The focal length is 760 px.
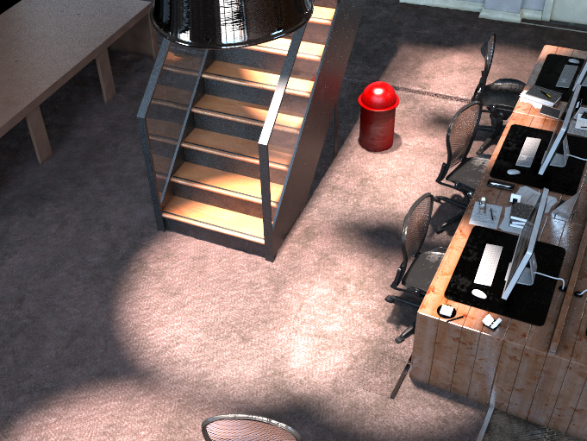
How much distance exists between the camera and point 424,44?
979 cm

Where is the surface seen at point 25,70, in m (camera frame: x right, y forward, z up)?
(-2.91, 8.15, 1.63)

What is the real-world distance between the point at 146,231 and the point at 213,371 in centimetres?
183

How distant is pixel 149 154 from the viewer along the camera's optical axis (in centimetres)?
661

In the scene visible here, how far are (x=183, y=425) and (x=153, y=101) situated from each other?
274 cm

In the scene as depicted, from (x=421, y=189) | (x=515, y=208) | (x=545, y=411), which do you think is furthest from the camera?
(x=421, y=189)

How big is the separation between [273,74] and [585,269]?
127 inches

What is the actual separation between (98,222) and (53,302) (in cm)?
109

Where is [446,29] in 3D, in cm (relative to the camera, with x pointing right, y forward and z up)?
(195, 1005, 245)

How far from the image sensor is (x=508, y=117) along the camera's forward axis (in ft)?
26.1

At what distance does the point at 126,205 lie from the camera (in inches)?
296

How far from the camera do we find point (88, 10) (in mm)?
9198

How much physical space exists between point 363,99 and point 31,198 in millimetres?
3517

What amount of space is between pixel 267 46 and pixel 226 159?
1.11 metres

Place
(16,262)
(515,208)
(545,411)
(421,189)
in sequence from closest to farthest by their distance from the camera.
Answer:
(545,411), (515,208), (16,262), (421,189)

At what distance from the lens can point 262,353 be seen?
607cm

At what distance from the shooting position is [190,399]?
5740 millimetres

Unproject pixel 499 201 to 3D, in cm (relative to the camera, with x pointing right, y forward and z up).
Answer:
(165, 629, 15)

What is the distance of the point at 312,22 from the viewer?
641 cm

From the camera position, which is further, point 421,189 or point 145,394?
point 421,189

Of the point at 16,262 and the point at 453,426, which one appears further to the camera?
the point at 16,262

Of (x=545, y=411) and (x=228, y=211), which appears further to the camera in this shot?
(x=228, y=211)

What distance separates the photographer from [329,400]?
225 inches
